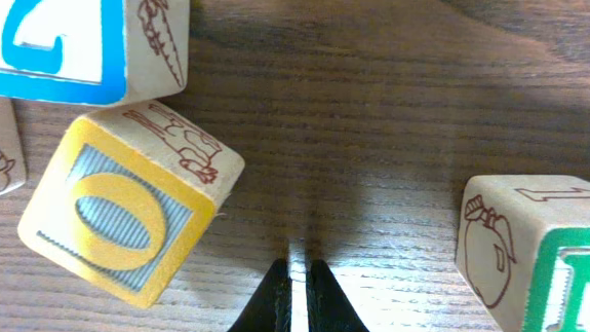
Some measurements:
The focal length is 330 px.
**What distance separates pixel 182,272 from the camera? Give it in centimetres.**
10.0 cm

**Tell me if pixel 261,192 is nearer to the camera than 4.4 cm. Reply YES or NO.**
NO

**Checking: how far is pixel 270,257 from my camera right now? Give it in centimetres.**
9.8 cm

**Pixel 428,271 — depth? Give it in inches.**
3.9 in

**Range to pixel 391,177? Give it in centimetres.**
9.0 cm

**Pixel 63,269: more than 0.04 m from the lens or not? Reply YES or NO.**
YES

